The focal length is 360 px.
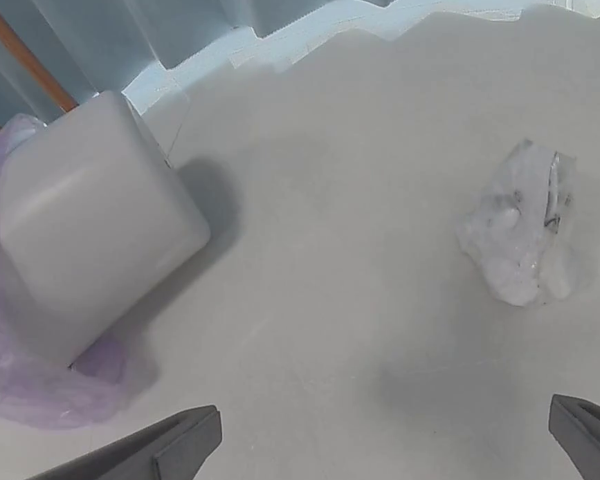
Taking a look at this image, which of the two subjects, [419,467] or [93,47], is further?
[93,47]

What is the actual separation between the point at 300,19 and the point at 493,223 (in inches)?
21.97

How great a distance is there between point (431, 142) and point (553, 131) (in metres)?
0.14

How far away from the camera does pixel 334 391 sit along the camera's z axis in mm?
267

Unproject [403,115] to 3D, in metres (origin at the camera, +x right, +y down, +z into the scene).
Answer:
(0.119, -0.150, 0.401)

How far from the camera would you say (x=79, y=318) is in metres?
0.30

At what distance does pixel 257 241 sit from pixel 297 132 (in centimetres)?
16.3

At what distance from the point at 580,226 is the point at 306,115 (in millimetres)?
360

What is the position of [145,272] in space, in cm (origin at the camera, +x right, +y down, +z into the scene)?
(-13.9, 2.8, 31.9)

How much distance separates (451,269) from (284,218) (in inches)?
7.16

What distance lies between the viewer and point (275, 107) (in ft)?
1.67

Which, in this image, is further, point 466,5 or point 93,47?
point 93,47

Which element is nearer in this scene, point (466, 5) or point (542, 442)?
point (542, 442)

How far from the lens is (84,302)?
29.6 centimetres

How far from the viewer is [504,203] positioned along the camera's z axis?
0.759ft

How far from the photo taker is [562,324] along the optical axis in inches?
8.51

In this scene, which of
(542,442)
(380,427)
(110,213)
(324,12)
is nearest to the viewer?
(542,442)

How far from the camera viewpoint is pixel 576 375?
0.19 m

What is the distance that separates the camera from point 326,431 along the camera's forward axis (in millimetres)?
252

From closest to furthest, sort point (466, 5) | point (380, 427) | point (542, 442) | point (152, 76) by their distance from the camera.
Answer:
point (542, 442) → point (380, 427) → point (466, 5) → point (152, 76)

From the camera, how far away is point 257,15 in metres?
0.56

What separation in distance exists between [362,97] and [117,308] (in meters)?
0.37

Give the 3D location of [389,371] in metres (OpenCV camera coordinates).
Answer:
(0.065, 0.101, 0.257)
